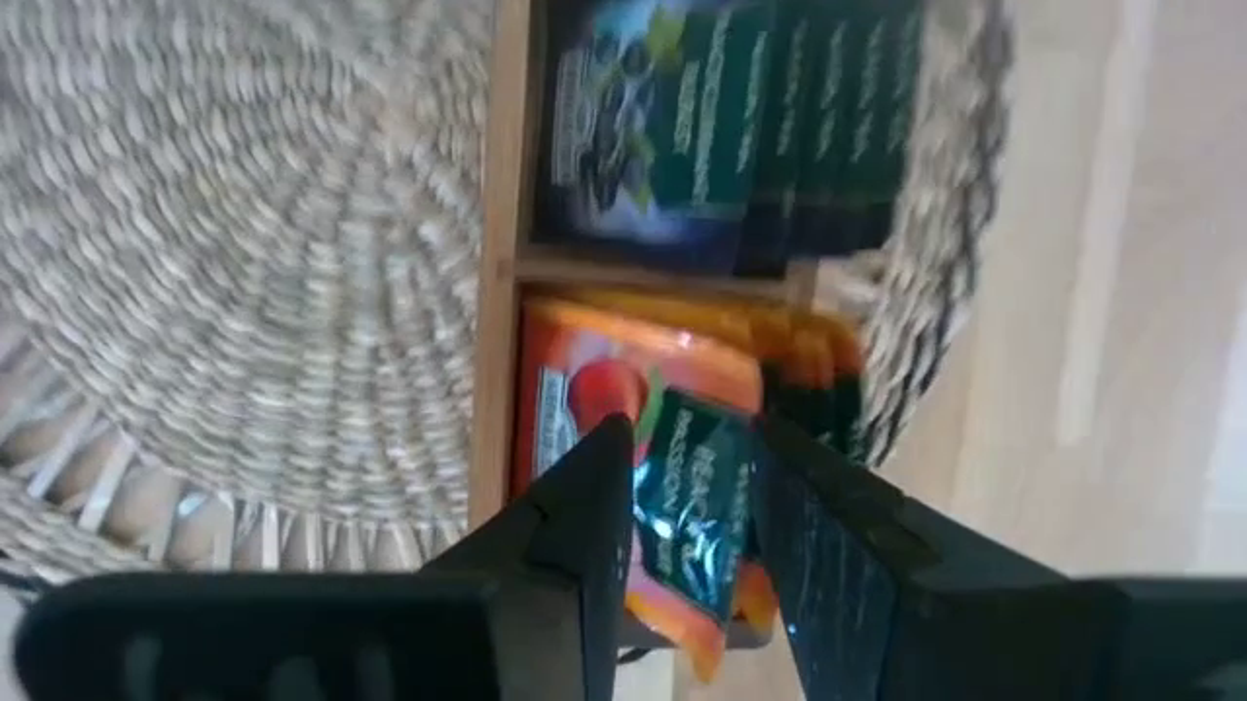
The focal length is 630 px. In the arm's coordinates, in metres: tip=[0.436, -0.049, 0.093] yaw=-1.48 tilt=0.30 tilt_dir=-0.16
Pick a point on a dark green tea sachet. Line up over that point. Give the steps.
Dark green tea sachet: pixel (686, 516)
Where the gripper would land: (672, 441)
Gap right in the image ≈ 0.003 m
Gap up in the image ≈ -0.014 m
Image right, in the arm's axes = (cos(yaw), sin(yaw)) = (cos(-1.48), sin(-1.48)) = (0.091, -0.996)
Image up, in the arm's axes = (-sin(yaw), cos(yaw)) = (0.996, 0.091)
Move = gap right × image right + gap up × image up = 0.003 × (0.091, -0.996) + (-0.014) × (0.996, 0.091) = (-0.014, -0.004) m
Target = tip + move = (0.436, -0.049) + (-0.014, -0.004) = (0.422, -0.053) m
Distance to move = √((-0.014)² + (-0.004)²) = 0.015 m
Lined up to begin with (within 0.02 m)? 0.015 < 0.02, so yes
